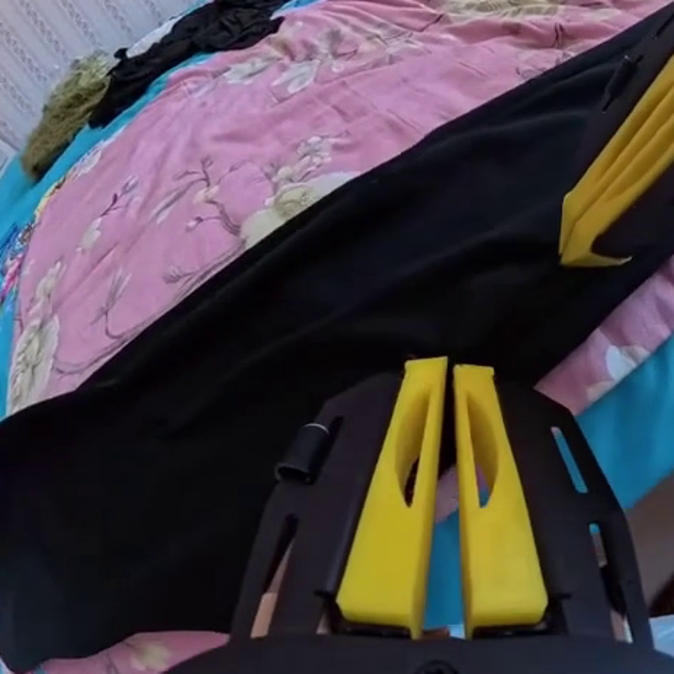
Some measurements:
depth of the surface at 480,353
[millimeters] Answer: 199
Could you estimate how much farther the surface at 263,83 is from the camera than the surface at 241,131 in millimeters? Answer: 76
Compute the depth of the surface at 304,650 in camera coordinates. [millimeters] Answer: 50
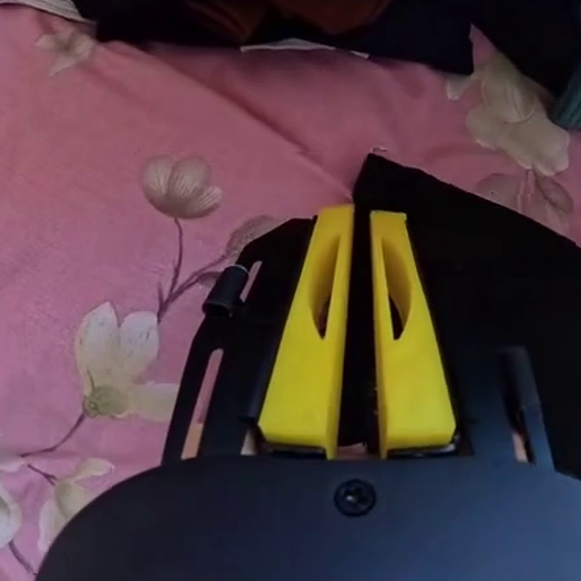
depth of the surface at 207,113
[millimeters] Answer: 167
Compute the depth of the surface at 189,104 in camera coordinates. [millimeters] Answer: 166
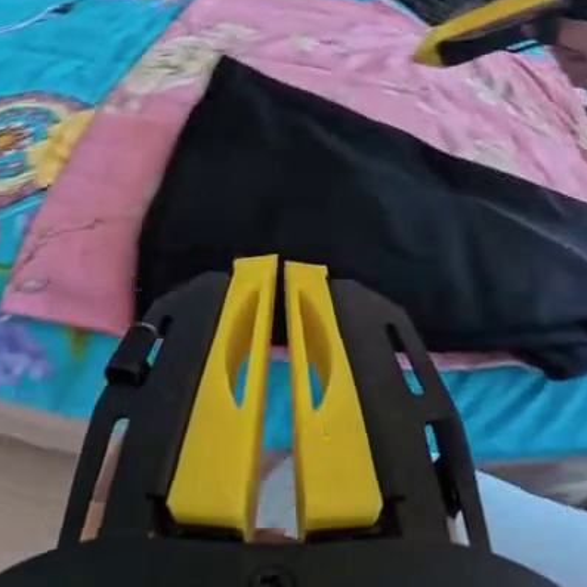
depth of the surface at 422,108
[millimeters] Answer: 514
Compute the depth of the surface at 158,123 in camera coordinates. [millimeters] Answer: 384
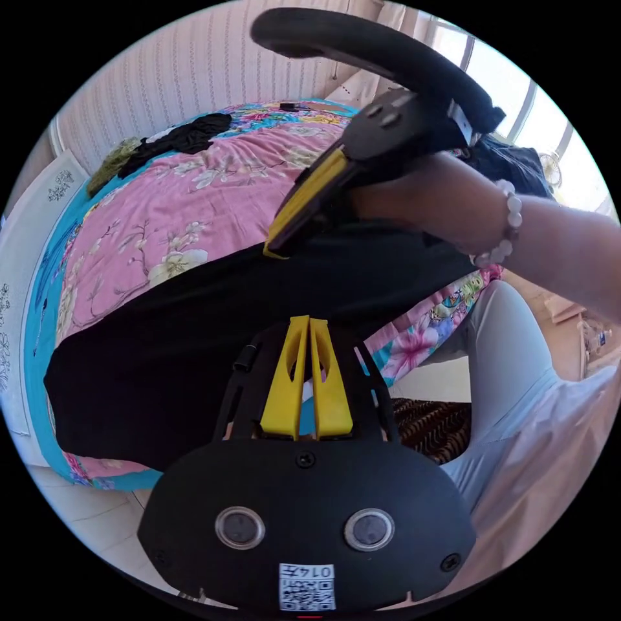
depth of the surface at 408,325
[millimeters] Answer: 250
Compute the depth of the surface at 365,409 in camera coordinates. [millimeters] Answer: 66
